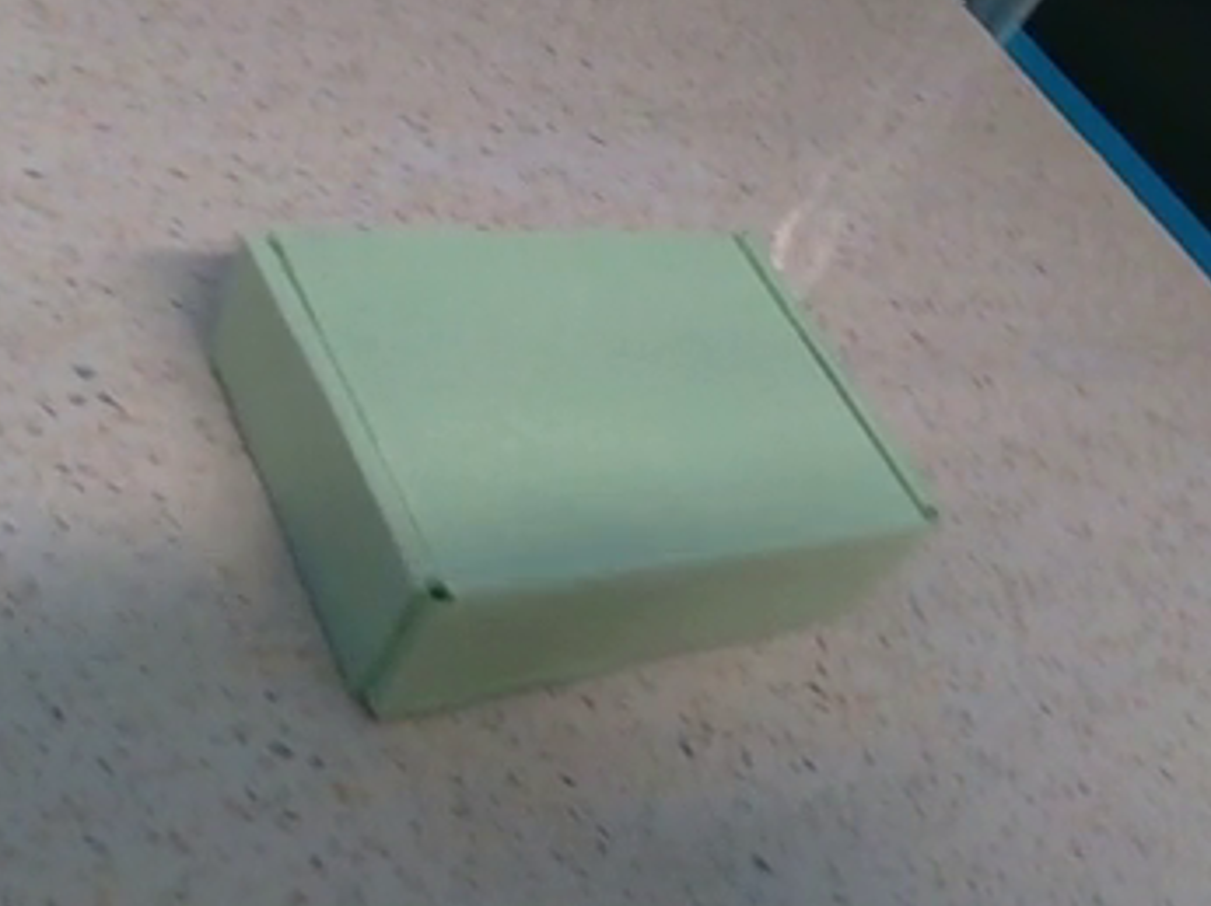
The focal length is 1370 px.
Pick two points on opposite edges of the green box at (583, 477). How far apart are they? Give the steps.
True size ≈ 11.2 cm
Opposite edges: (526, 231), (627, 667)
Apparent size = sqrt((627 - 526)^2 + (667 - 231)^2) = 448 px
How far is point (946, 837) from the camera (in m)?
0.333
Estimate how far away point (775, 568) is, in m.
0.317
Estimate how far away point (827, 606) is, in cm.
35.3
